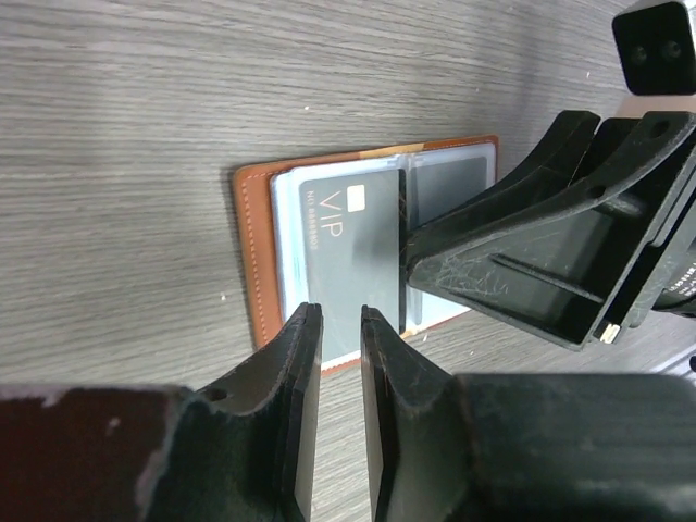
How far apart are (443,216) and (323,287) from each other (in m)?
0.07

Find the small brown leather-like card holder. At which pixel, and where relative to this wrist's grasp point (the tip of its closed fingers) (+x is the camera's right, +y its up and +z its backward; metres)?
[252,261], offset (-0.036, 0.019, -0.024)

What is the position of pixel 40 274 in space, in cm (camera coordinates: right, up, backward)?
(-10.0, -0.4, -13.7)

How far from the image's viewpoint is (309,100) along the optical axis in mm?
177

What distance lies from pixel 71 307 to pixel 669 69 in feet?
0.88

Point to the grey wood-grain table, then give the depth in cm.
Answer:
[131, 131], 14.3 cm

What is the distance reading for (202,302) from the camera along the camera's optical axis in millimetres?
170

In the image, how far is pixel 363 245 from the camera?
196 mm

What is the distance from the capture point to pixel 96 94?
5.32 inches

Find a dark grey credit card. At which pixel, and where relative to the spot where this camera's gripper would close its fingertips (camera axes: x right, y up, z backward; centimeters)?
(350,245), offset (0.4, 2.6, -4.3)

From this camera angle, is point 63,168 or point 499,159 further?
point 499,159

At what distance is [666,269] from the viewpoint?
17.4 centimetres

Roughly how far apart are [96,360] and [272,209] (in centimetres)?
8.5

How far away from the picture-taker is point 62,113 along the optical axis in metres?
0.13

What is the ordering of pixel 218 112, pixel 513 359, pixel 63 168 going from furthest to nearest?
pixel 513 359 > pixel 218 112 > pixel 63 168

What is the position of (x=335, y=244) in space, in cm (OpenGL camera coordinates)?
(-0.6, 0.8, -18.8)

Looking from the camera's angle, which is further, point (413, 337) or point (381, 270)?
point (413, 337)

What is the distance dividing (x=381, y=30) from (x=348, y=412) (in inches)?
7.43

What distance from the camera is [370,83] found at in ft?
0.63

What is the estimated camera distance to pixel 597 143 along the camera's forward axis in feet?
0.67
